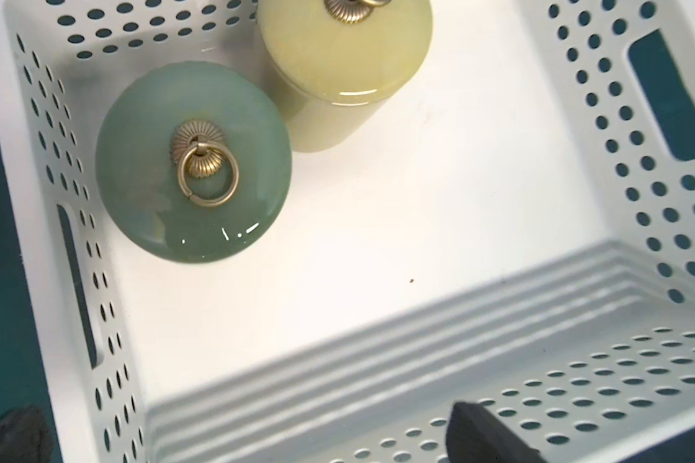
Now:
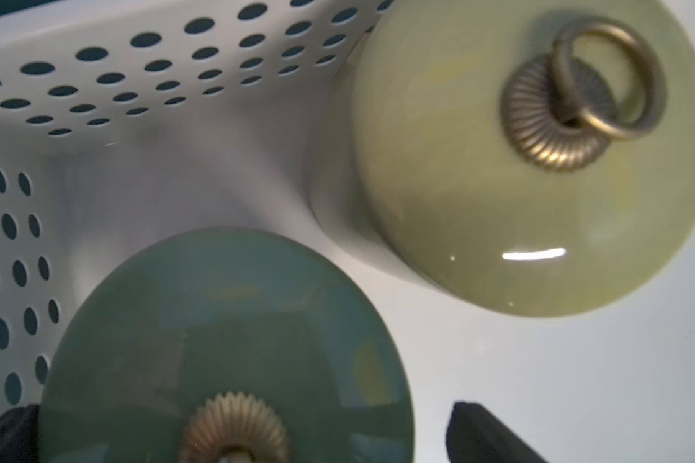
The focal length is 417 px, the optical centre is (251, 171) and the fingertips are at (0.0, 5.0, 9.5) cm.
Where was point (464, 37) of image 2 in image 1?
out of view
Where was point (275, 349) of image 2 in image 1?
[220, 105]
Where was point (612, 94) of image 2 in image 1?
out of view
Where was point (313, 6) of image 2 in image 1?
out of view
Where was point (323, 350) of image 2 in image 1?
[244, 110]
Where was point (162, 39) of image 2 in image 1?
out of view
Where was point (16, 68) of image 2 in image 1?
out of view
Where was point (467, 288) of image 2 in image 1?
[314, 84]
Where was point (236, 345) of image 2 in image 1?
[197, 102]
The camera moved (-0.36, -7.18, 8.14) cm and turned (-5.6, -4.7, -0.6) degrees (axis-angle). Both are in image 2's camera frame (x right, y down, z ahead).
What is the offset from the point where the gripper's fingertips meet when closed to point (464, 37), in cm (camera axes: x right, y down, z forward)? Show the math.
In image 1: out of view, so can't triangulate
Depth by eye ≈ 8.5 cm
Right of the camera = (x − centre x) × depth ÷ focal length = (464 − 251) × 8.5 ÷ 417 = 4.3 cm
Down from the camera = (y − centre y) × depth ÷ focal length = (37 − 171) × 8.5 ÷ 417 = -2.7 cm
Offset = (right, down, depth) − fingertips = (4.3, -2.7, 8.5) − (0.0, 5.0, 9.5) = (4.3, -7.7, -1.0) cm
Between the fingers? no
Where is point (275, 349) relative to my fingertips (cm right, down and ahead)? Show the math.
In image 1: (220, 105)
Lens distortion: small
Without the rotation = (220, 105) rotated by (5.6, 4.7, 0.6) degrees = (255, 62)
Disparity in y = 62 − 349 = -287 px
Pixels from centre = 62 − 171 = -109 px
Depth = (focal length × move down − pixels from centre × move ahead) ÷ disparity = (417 × (-7.18) − (-109) × 8.14) ÷ (-287) = (-2994.06 − (-887.26)) ÷ (-287) = -2106.8 ÷ (-287) = 7.3 cm
Right of the camera ≈ 0.4 cm
Down from the camera ≈ 2.9 cm
Offset = (right, down, depth) − fingertips = (0.4, 2.9, 7.3) − (0.0, 5.0, 9.5) = (0.4, -2.1, -2.2) cm
Between the fingers? no
